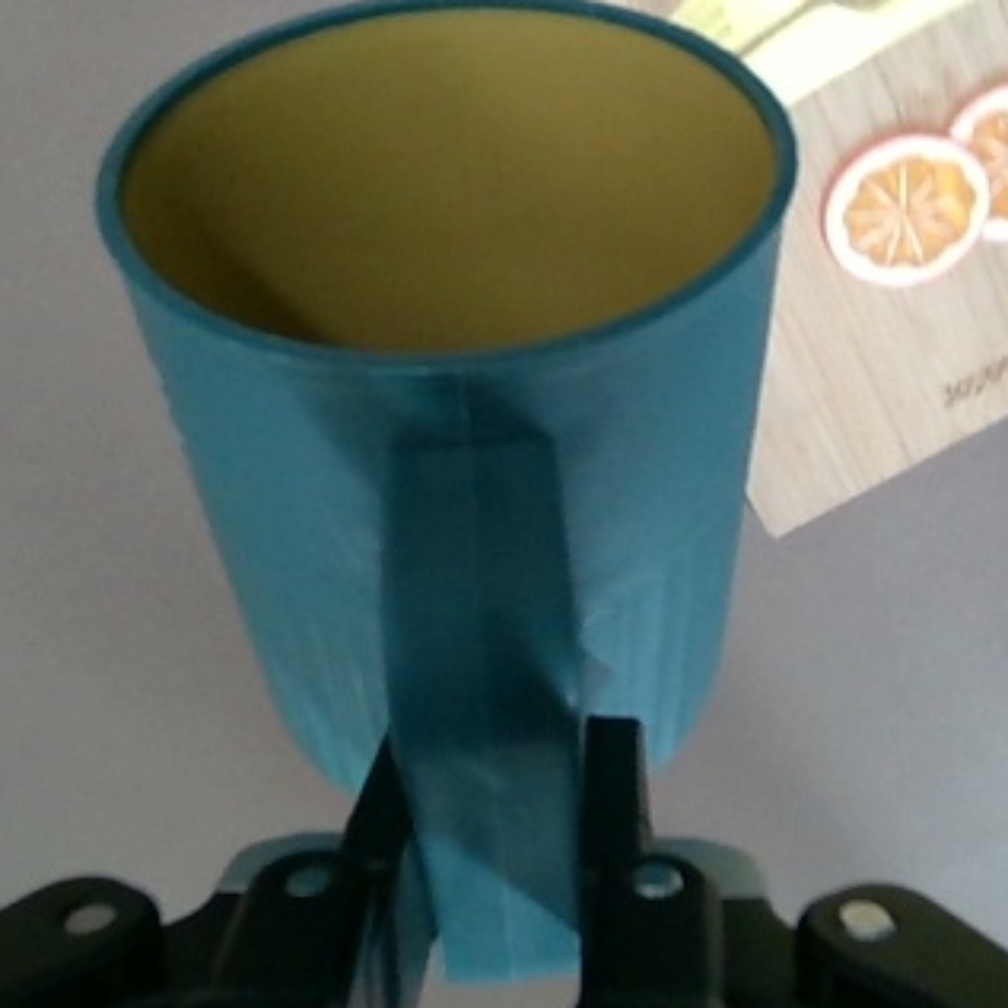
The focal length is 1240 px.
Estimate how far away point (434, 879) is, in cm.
13.8
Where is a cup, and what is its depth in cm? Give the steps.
Location: (440, 246)
Edges: (381, 2), (656, 758)
Span in the image = √((656 - 381)² + (758 - 2)²) = 804 px
Real span ≈ 12.2 cm
Depth = focal length × real span / span in the image = 1240 × 12.2 / 804 = 18.8 cm
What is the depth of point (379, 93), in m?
0.18
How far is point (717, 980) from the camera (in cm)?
9.9
